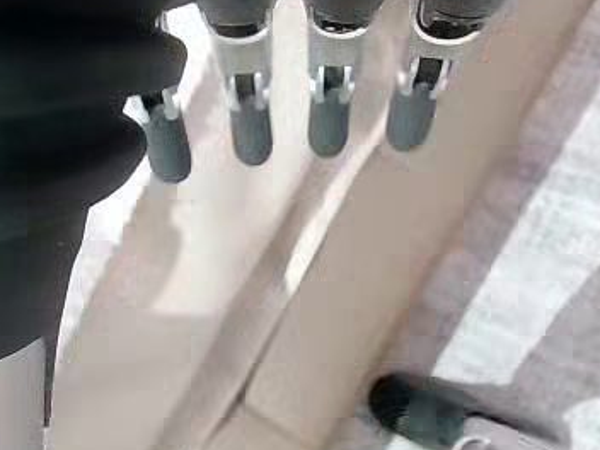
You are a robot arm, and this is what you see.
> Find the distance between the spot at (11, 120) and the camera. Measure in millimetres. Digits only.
51
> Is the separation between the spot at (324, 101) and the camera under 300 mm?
yes
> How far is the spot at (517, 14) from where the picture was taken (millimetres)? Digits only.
483
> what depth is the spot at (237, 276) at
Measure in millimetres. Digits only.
383
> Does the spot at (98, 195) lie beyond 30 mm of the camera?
yes
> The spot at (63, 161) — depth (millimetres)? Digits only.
56
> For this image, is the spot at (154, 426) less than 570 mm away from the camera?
yes
